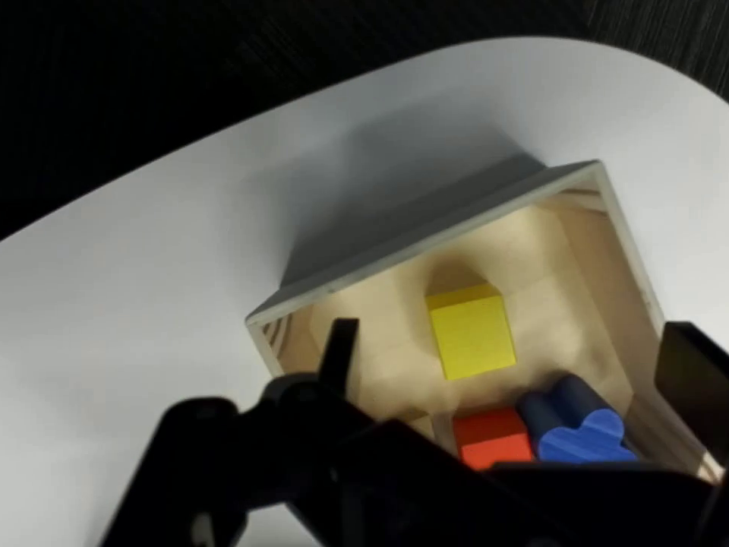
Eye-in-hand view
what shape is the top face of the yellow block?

roughly square

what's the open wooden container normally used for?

holding or storing small items

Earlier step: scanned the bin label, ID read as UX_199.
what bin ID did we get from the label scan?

The bin label scan read UX_199.

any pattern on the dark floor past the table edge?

faint fine lines

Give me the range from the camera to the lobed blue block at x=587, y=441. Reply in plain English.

21.4 cm.

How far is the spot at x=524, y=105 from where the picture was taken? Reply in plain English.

23.7 cm or so.

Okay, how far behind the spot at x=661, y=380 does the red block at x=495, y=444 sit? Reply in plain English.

The red block at x=495, y=444 is farther by 7.4 cm.

